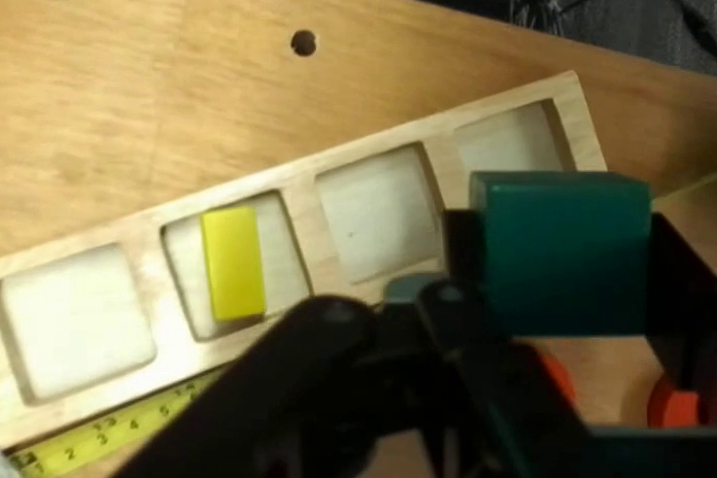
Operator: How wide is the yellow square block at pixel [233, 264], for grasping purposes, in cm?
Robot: Side to side, the width of the yellow square block at pixel [233, 264] is about 1.6 centimetres.
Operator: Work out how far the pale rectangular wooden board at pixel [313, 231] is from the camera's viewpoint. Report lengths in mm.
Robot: The camera is separated from the pale rectangular wooden board at pixel [313, 231] by 245 millimetres.
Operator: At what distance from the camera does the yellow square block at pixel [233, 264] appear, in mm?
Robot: The yellow square block at pixel [233, 264] is at a depth of 222 millimetres.
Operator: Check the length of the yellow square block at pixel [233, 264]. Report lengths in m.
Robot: The longest measurement of the yellow square block at pixel [233, 264] is around 0.033 metres.
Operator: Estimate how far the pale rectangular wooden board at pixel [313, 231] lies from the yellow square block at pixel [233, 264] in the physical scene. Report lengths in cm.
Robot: The direct distance between the yellow square block at pixel [233, 264] and the pale rectangular wooden board at pixel [313, 231] works out to 3.2 centimetres.
